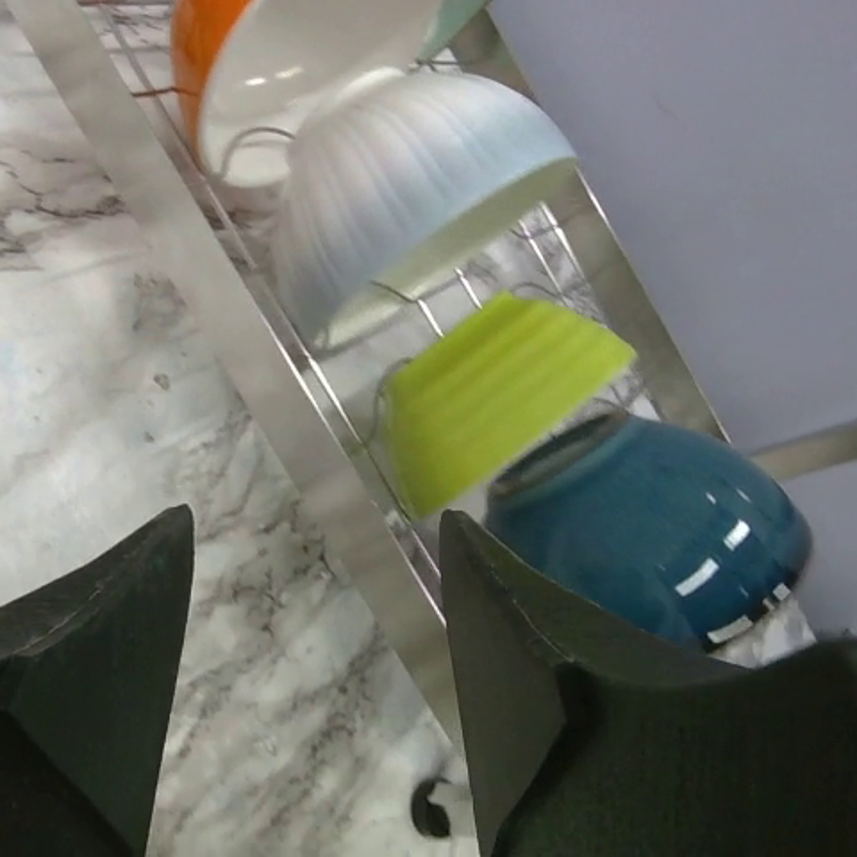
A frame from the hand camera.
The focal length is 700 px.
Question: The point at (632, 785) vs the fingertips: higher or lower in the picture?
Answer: lower

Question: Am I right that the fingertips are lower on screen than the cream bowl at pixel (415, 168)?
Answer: yes

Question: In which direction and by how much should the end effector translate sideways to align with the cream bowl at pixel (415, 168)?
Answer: right by 1.1 inches

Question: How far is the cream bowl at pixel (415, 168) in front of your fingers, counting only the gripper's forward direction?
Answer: about 4.4 inches

